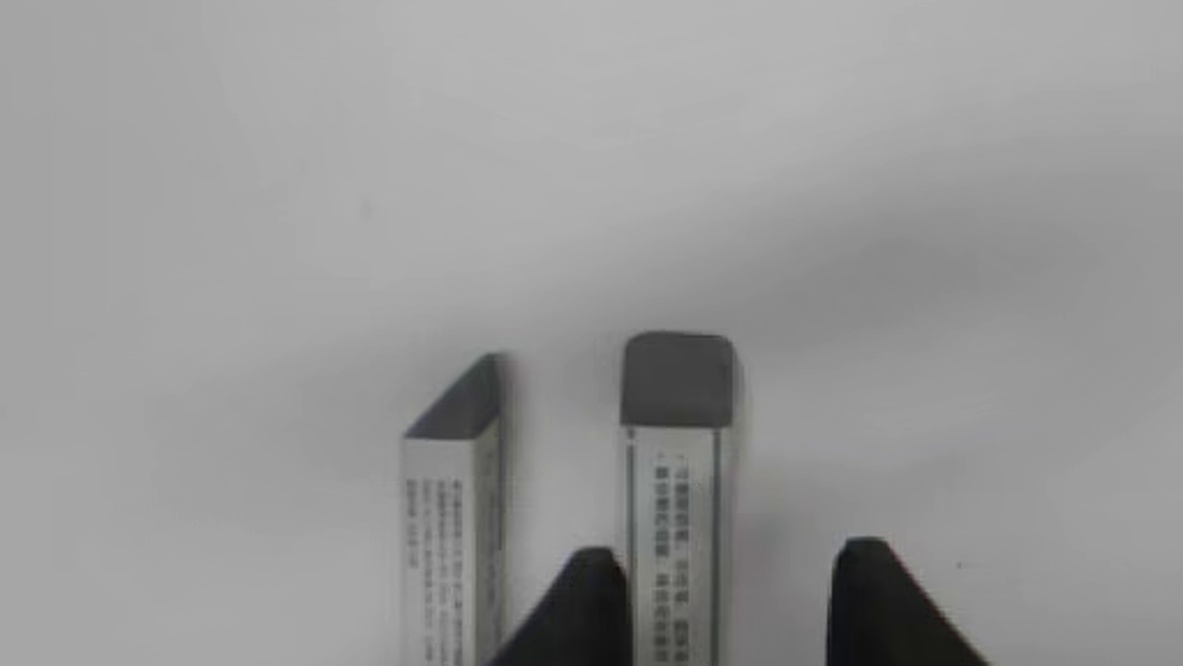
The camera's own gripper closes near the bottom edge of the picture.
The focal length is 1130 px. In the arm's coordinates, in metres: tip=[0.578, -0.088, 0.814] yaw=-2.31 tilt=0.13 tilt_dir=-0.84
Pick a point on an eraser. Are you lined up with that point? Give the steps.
Eraser: at (675, 371)
Spot straight below the gripper: (724, 501)
Error right in the image ≈ -0.006 m
Error up in the image ≈ 0.017 m
Image right, in the arm's axes = (cos(yaw), sin(yaw)) = (cos(-2.31), sin(-2.31)) = (-0.674, -0.739)
Image up, in the arm's axes = (-sin(yaw), cos(yaw)) = (0.739, -0.674)
Move = error right × image right + error up × image up = -0.006 × (-0.674, -0.739) + 0.017 × (0.739, -0.674) = (0.017, -0.007) m
New position = tip + move = (0.578, -0.088) + (0.017, -0.007) = (0.595, -0.095) m
Length of the move = √(0.017² + (-0.007)²) = 0.018 m
Lined up (within 0.02 m)? 0.018 < 0.02, so yes
